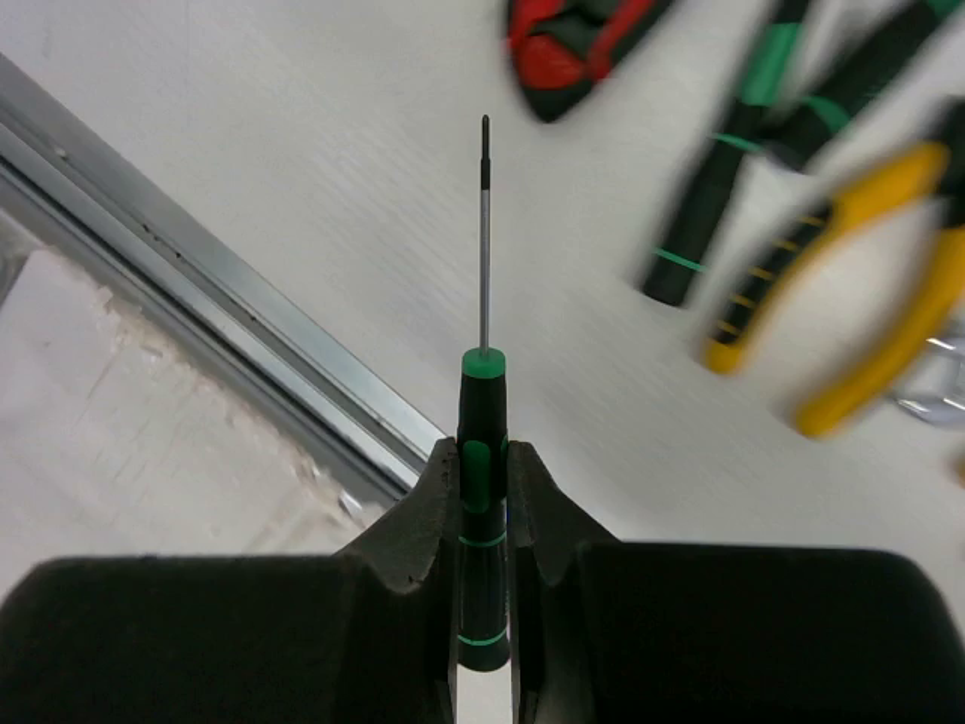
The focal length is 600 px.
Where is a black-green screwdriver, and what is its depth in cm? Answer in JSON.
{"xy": [480, 436], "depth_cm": 13.6}
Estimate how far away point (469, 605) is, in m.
0.14
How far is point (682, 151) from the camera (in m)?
0.17
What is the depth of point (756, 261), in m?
0.18
